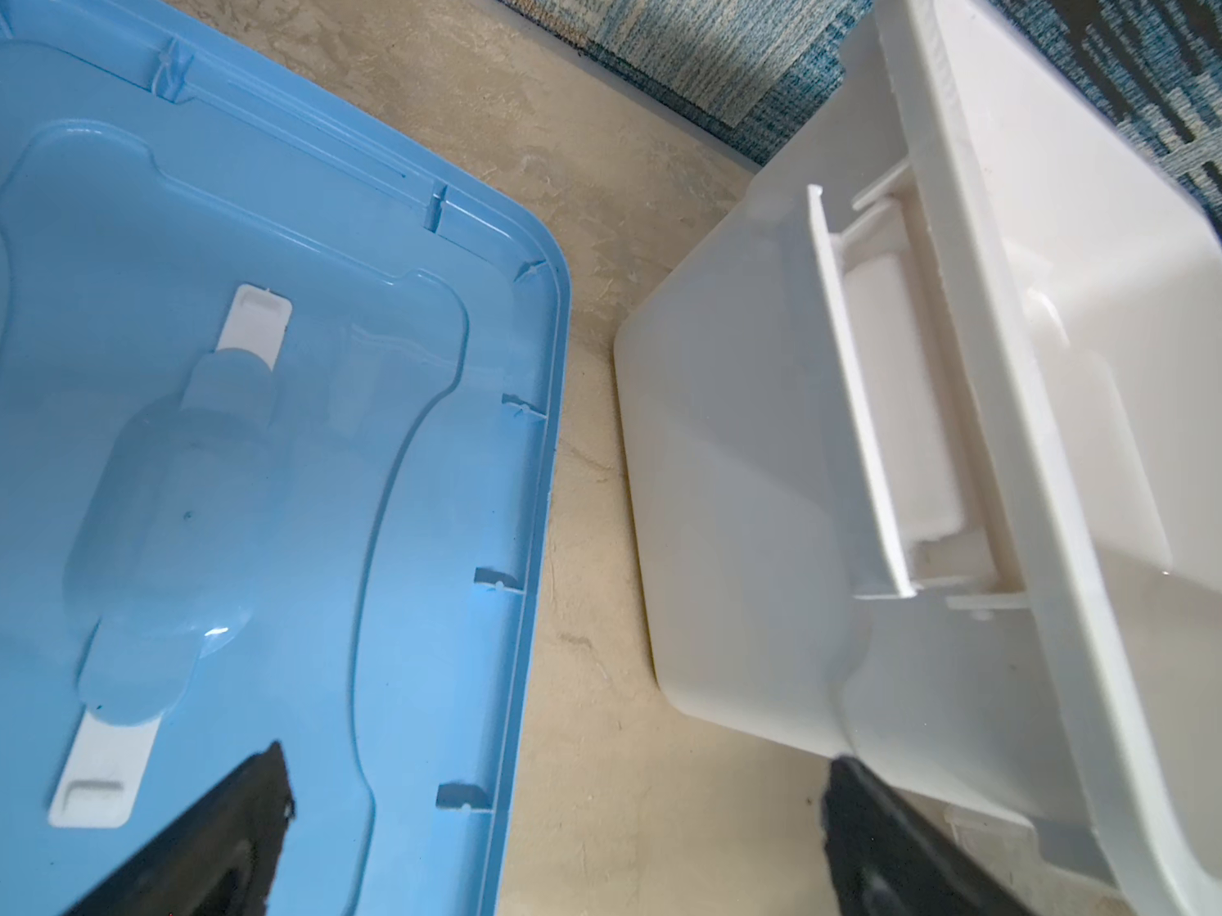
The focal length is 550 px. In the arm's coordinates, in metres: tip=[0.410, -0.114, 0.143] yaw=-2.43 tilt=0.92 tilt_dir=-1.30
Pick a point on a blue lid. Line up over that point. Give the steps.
Blue lid: at (222, 543)
Spot straight below the gripper: (380, 737)
Gap right in the picture ≈ -0.057 m
Gap up in the picture ≈ 0.057 m
Picture right, in the arm's axes = (cos(yaw), sin(yaw)) = (cos(-2.43), sin(-2.43)) = (-0.757, -0.653)
Picture up, in the arm's axes = (-sin(yaw), cos(yaw)) = (0.653, -0.757)
Move = gap right * picture right + gap up * picture up = -0.057 * (-0.757, -0.653) + 0.057 * (0.653, -0.757) = (0.080, -0.006) m
New position = tip + move = (0.410, -0.114) + (0.080, -0.006) = (0.490, -0.120) m
Distance to move = sqrt(0.080^2 + (-0.006)^2) = 0.080 m
Lined up already (within 0.02 m)? 0.080 >= 0.02, so no
